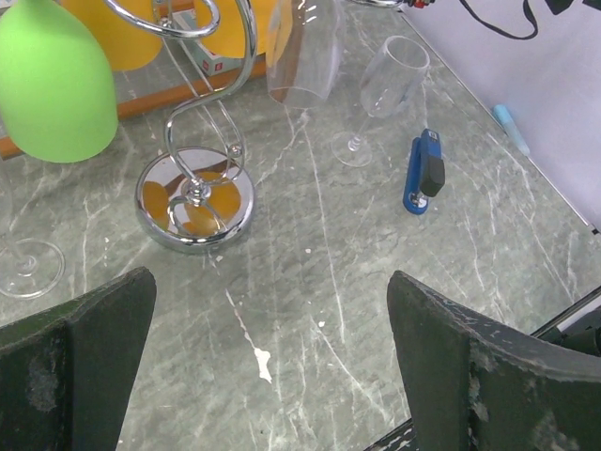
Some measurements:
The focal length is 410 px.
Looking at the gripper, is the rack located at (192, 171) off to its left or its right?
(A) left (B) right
A
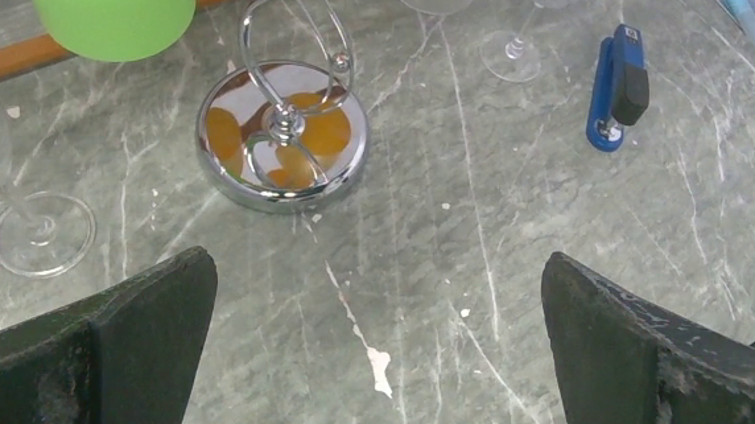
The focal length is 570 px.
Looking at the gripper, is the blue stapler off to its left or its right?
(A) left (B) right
B
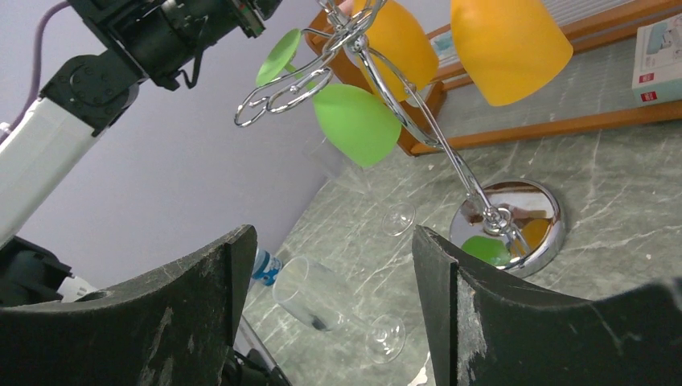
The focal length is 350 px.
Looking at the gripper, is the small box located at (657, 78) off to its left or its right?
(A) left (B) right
B
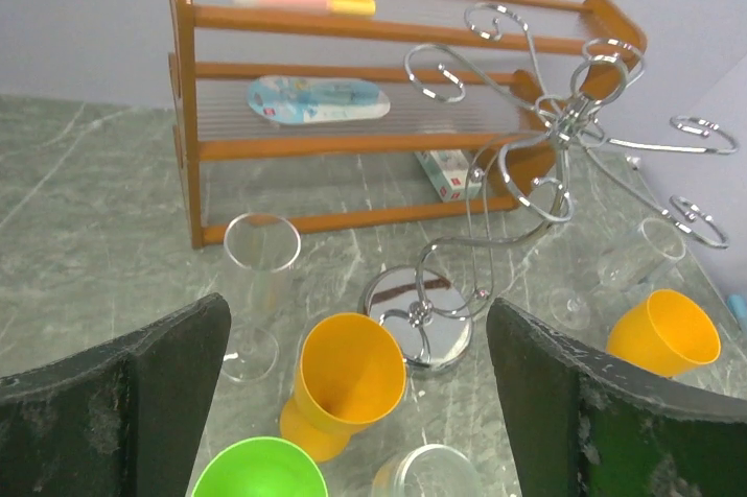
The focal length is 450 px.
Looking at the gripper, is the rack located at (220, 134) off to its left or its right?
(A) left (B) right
A
